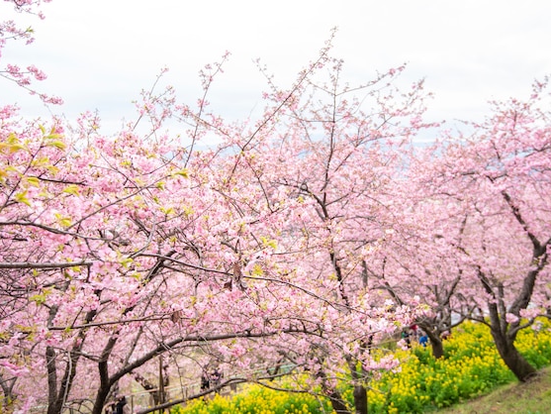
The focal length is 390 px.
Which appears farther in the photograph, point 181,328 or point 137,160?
point 181,328

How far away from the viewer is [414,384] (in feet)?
32.1

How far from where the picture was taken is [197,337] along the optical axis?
3.79 meters

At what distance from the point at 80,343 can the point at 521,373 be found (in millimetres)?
9468

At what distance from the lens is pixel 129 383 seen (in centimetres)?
1298

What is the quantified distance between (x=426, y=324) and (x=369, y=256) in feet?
20.0

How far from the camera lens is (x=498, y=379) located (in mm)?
9531

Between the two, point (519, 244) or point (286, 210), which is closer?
point (286, 210)

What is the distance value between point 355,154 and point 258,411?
6.08 metres

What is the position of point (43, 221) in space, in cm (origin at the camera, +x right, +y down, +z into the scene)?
(-128, 8, 217)

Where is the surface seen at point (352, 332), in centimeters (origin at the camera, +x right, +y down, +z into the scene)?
(78, 127, 394)

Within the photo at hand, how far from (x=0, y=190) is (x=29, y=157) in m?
0.51

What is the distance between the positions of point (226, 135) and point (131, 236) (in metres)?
2.66

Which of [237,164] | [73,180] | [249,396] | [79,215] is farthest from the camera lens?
[249,396]

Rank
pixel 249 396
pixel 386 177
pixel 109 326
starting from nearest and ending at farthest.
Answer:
pixel 109 326 < pixel 386 177 < pixel 249 396

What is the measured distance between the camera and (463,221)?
9.04 meters

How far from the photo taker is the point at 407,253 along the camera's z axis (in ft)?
28.4

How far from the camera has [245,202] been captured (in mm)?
3798

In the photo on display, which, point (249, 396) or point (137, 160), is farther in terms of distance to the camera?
point (249, 396)

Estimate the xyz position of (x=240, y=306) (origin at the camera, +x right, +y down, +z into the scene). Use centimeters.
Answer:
(-35, 100, 395)

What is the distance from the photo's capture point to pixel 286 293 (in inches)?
161

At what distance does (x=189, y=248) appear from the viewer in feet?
11.5

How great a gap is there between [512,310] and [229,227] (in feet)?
25.8
